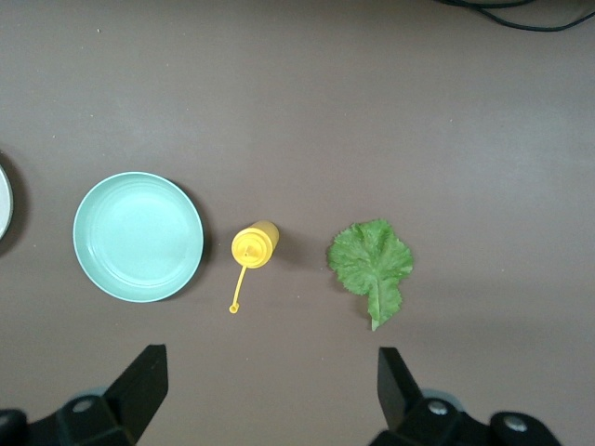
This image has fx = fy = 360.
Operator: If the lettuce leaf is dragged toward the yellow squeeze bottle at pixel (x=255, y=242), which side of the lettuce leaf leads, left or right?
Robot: left
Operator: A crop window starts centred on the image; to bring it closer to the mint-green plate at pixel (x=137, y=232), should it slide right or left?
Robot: left
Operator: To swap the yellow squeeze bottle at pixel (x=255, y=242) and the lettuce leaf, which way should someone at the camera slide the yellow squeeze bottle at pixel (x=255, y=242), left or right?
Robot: right
